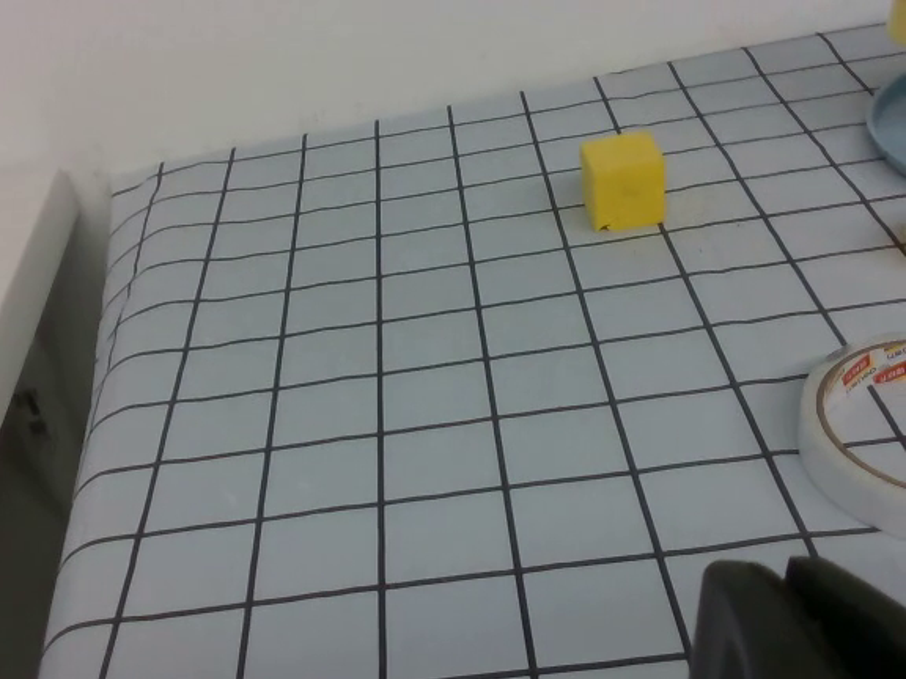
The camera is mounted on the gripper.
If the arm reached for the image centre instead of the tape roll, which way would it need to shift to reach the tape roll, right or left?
right
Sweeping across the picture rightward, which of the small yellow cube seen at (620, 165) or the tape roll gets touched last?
the tape roll
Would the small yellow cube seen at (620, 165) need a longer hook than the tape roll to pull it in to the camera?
yes
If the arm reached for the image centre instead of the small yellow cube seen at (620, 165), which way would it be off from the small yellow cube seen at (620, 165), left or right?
left
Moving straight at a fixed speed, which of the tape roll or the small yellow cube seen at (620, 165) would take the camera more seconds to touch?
the small yellow cube
